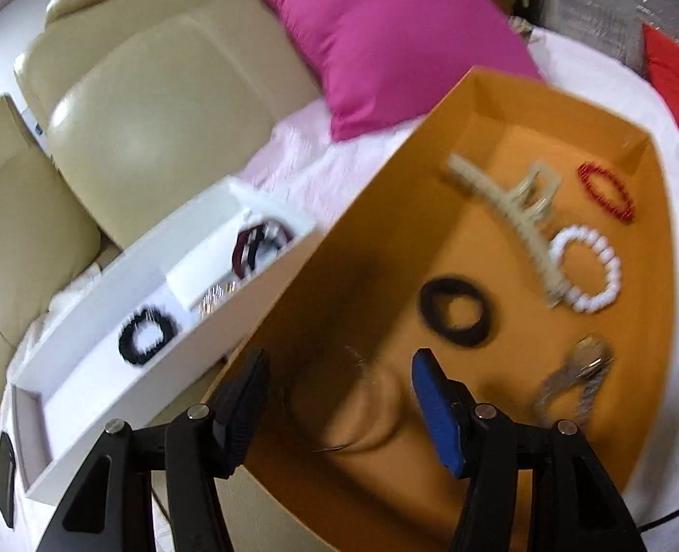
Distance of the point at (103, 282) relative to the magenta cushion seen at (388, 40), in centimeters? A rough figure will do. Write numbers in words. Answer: Thirty-eight centimetres.
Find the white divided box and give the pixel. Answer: (113, 315)
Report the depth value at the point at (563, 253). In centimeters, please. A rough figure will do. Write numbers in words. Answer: Seventeen centimetres.
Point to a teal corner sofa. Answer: Teal corner sofa not found.
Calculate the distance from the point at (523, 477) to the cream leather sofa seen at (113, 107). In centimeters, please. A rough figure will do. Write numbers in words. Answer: Fifty-two centimetres.
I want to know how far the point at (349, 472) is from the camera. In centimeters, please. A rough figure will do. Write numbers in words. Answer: Fourteen centimetres.
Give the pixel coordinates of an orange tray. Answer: (388, 218)
